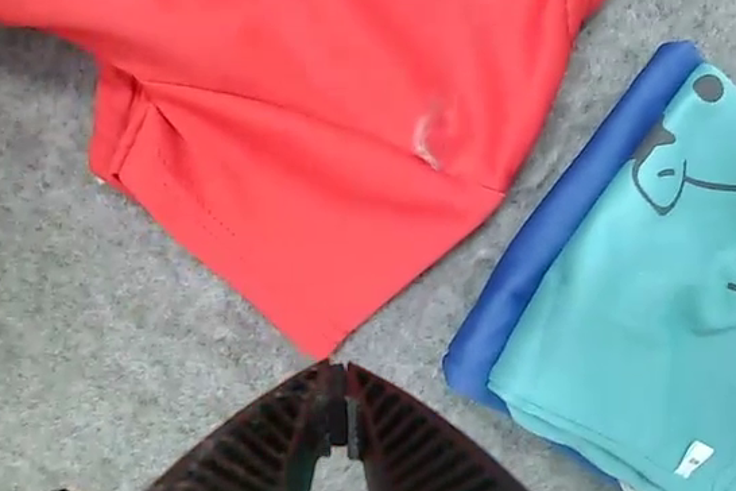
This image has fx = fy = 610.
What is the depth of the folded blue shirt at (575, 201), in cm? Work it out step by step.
Real size: about 15.4 cm
Opposite edges: (467, 395), (664, 45)
Size in pixels = sqrt((664 - 467)^2 + (395 - 45)^2) = 402 px
Distance = focal length * real size / size in pixels = 610 * 15.4 / 402 = 23.4 cm
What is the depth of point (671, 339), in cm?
23.9
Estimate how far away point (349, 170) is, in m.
0.232
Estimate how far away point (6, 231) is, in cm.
23.7
